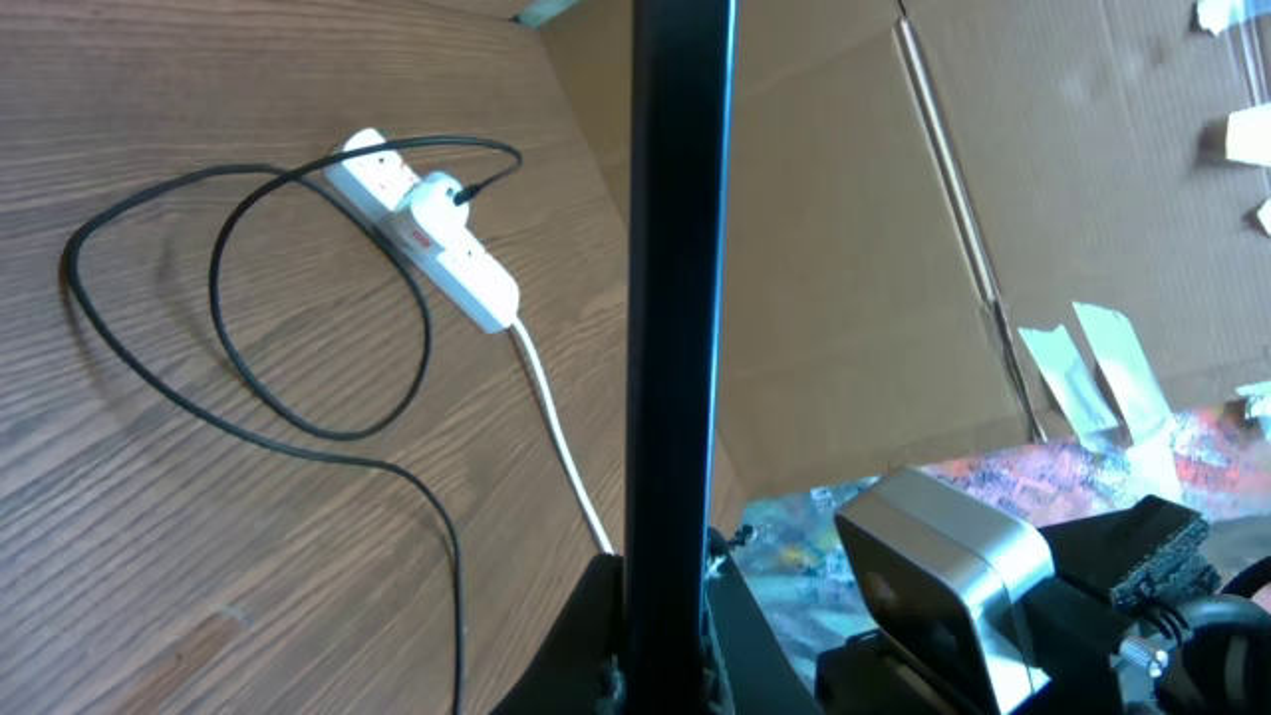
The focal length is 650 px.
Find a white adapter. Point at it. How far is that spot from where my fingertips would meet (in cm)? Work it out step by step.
Where the fingertips would meet: at (630, 587), depth ≈ 9.5 cm
White adapter: at (400, 201), depth ≈ 51.9 cm
Forward = object depth - fingertip depth = 51.9 - 9.5 = 42.4 cm
Right of the fingertips ≈ -19.0 cm
Down from the fingertips ≈ -16.0 cm
Distance = sqrt(forward^2 + right^2 + down^2) = sqrt(42.4^2 + (-19.0)^2 + (-16.0)^2) = 49.1 cm
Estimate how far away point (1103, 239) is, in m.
0.807
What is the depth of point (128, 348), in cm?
34.5
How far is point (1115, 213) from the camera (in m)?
0.794
